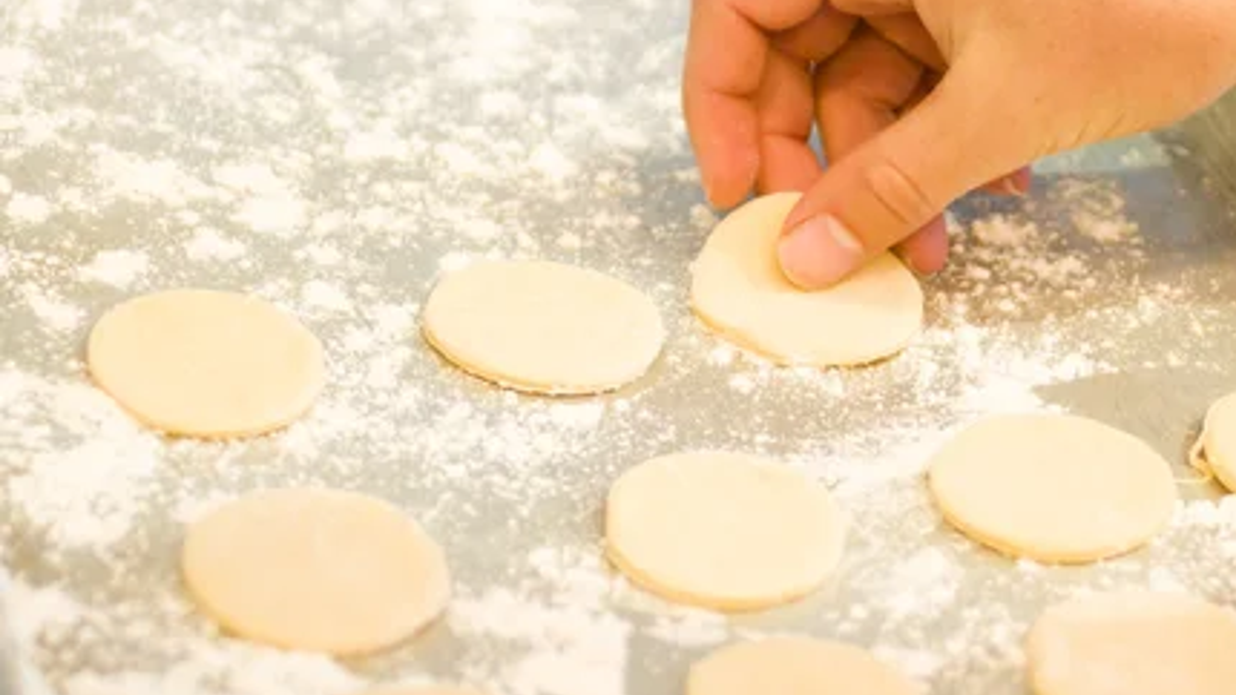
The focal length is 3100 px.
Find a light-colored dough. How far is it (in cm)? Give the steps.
Location: (314, 570)
Opposite edges: (182, 555), (446, 584)
Size in pixels = sqrt((446 - 182)^2 + (584 - 555)^2) = 266 px
True size: about 6.0 cm
Distance = focal length * true size / size in pixels = 3100 * 6.0 / 266 = 69.9 cm
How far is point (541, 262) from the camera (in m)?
0.804
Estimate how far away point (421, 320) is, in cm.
78.3
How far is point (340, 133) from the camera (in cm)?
84.2
